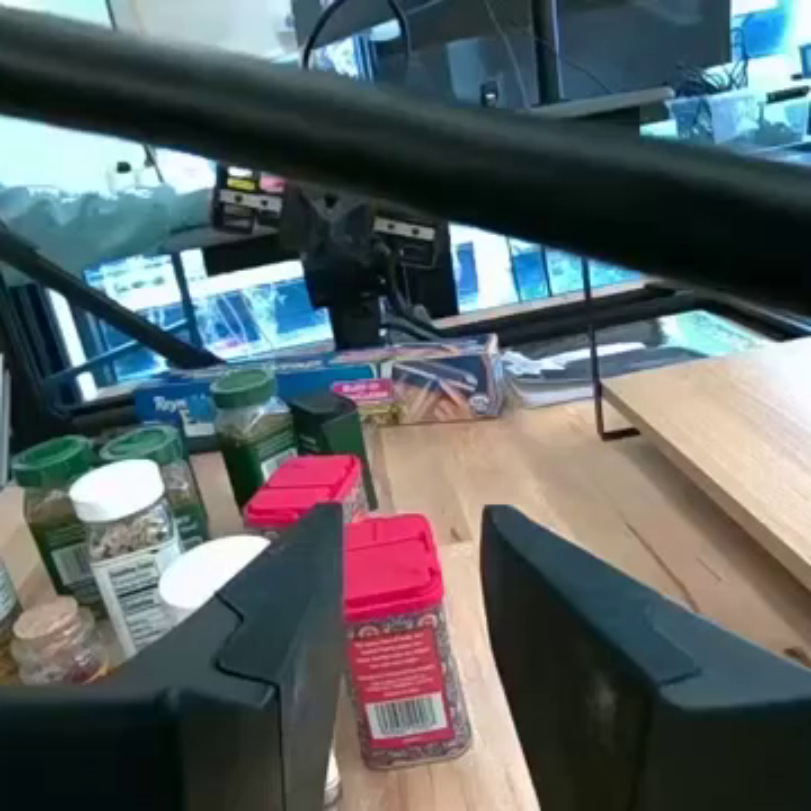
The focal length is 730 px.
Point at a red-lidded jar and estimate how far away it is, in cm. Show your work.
Position in the image: (406, 690)
Edge pixels: (374, 518), (420, 761)
Size in the image = √((420 − 374)² + (761 − 518)²) = 247 px
Actual size ≈ 9.9 cm
Depth = focal length × actual size ÷ size in the image = 730 × 9.9 ÷ 247 = 29.3 cm
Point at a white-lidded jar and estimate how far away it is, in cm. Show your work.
Position in the image: (120, 498)
Edge pixels: (91, 568), (178, 543)
Size in the image = √((178 − 91)² + (568 − 543)²) = 91 px
Actual size ≈ 4.2 cm
Depth = focal length × actual size ÷ size in the image = 730 × 4.2 ÷ 91 = 33.7 cm
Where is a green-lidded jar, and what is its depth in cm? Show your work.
Position in the image: (251, 420)
Edge pixels: (219, 445), (292, 423)
Size in the image = √((292 − 219)² + (445 − 423)²) = 76 px
Actual size ≈ 5.0 cm
Depth = focal length × actual size ÷ size in the image = 730 × 5.0 ÷ 76 = 48.0 cm
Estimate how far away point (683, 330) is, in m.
0.706
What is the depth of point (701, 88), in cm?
252.5
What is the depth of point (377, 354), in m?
0.626
